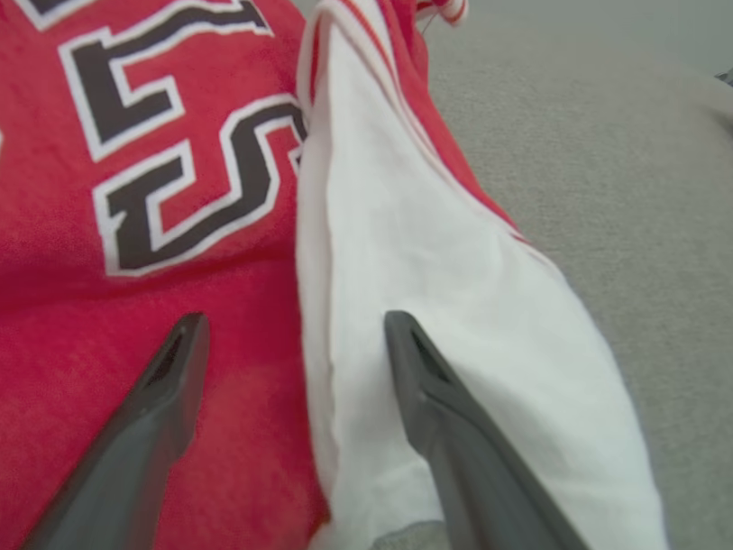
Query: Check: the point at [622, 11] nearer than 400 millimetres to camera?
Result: No.
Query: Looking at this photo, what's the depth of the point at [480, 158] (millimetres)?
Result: 206 millimetres.
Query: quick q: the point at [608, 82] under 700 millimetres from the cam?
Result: Yes.
